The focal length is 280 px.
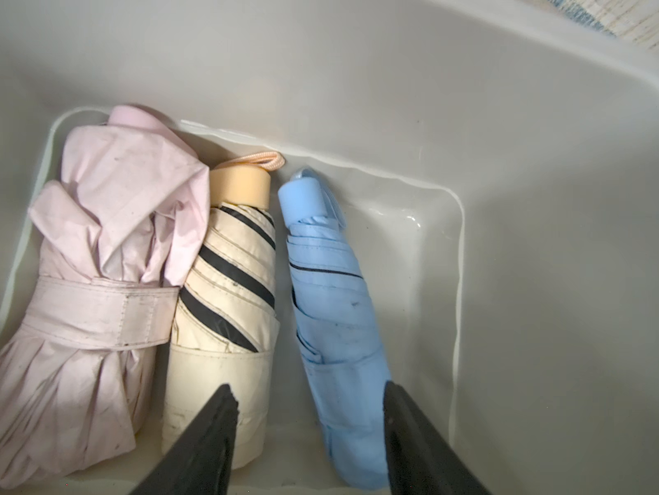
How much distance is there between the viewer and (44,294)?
0.127 meters

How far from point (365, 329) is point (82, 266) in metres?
0.149

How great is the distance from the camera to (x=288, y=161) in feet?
0.588

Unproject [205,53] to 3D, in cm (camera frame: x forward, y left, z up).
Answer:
(10.7, 5.0, 7.2)

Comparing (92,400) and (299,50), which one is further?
(92,400)

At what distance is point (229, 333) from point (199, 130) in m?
0.109

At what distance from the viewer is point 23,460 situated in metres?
0.118

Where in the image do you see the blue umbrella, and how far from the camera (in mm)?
(331, 308), 163 mm

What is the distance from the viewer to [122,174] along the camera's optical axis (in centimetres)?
12.3

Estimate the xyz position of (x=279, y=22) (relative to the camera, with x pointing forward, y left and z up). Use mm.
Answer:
(90, 17, 69)

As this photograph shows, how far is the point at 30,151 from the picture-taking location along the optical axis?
0.409ft

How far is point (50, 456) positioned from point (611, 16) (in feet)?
1.961

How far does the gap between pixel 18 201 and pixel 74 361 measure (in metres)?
0.078

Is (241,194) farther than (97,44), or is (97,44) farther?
(241,194)

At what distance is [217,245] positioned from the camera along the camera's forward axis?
152 millimetres

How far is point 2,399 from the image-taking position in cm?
11.8

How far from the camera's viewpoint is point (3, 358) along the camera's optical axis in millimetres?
124
